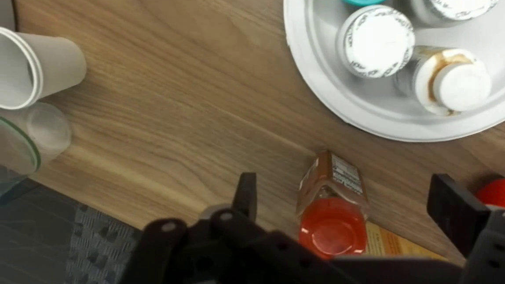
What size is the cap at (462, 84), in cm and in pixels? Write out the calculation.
Physical size ≈ 2.6 cm
Endpoints: (462, 63), (462, 111)
Apparent size = 111 - 63 = 48 px
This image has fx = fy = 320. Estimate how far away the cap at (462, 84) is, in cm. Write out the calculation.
Distance from the camera = focal length · physical size / apparent size = 320 · 2.6 / 48 = 17.3 cm
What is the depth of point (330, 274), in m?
0.079
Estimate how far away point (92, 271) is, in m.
0.539
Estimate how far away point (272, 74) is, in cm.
28.2
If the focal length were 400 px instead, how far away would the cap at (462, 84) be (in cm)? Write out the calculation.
Distance from the camera = focal length · physical size / apparent size = 400 · 2.6 / 48 = 21.7 cm
